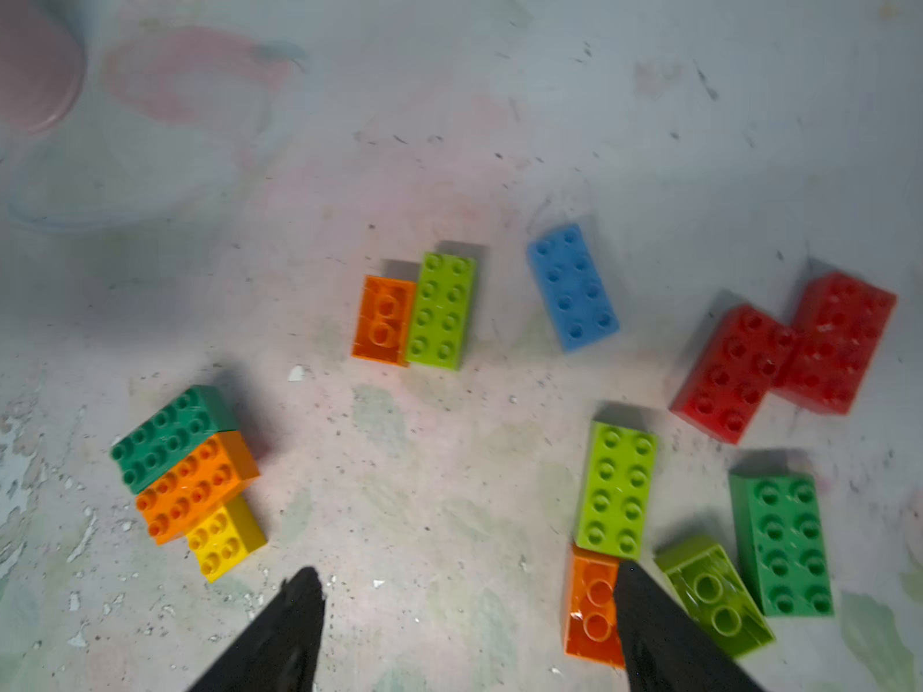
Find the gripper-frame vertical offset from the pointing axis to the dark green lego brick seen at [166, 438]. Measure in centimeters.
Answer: down by 6.6 cm
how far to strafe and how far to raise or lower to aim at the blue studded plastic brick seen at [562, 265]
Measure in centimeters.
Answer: right by 6.0 cm, up by 3.0 cm
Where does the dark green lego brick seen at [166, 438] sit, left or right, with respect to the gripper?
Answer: left
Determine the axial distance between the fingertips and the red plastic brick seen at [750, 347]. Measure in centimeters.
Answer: 12.7 cm
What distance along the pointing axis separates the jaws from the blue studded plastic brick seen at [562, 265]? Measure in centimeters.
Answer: 16.4 cm
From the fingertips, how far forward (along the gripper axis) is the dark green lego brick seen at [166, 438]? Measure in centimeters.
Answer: 13.5 cm
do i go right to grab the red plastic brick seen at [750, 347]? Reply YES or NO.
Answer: YES
